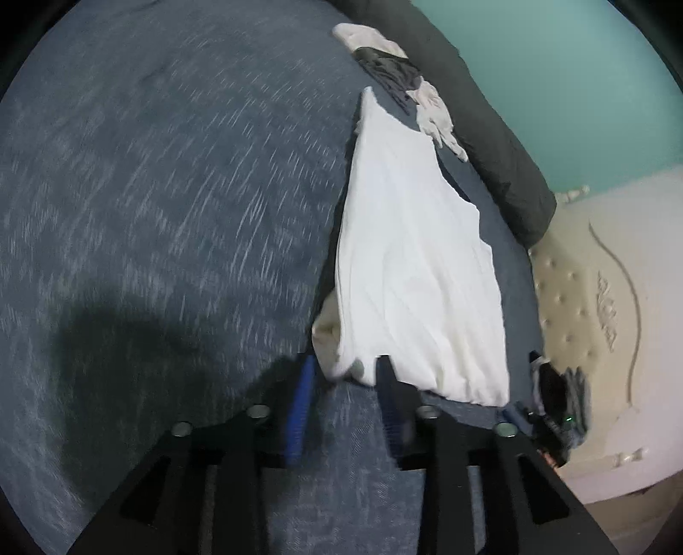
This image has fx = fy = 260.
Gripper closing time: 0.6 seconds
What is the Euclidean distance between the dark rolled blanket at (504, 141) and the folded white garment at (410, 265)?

~37.3 inches

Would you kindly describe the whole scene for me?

A black two-fingered gripper reaches over a bed with a dark blue-grey cover, where a white cloth lies folded. Some crumpled white and grey cloths and a long dark bundle are farther back. A teal wall and an ornate cream headboard-like panel can be seen towards the right.

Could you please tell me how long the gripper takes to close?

The gripper takes 0.6 seconds to close.

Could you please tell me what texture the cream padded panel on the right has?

Tufted, with button-like dimples

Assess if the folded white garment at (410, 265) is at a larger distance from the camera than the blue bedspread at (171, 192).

yes

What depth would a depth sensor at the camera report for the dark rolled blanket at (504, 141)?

~29.3 inches

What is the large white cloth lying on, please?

It is lying on a bed with a dark blue-grey cover.

